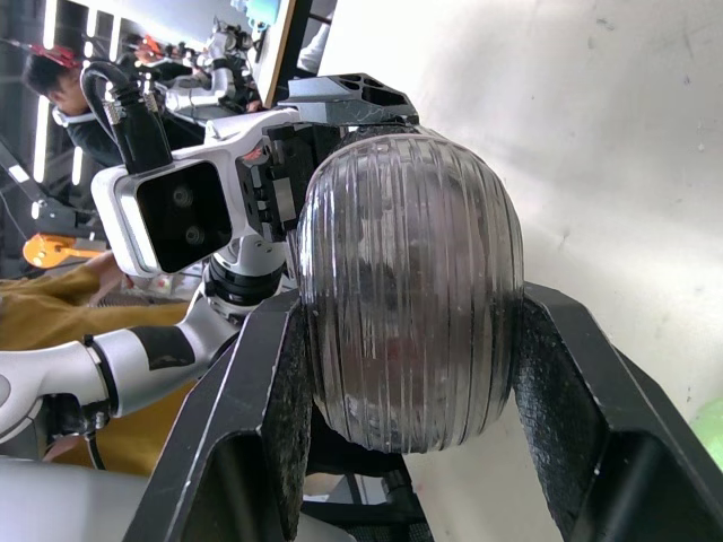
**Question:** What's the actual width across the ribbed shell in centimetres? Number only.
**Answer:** 4.2

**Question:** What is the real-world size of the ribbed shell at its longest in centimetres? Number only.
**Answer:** 6.4

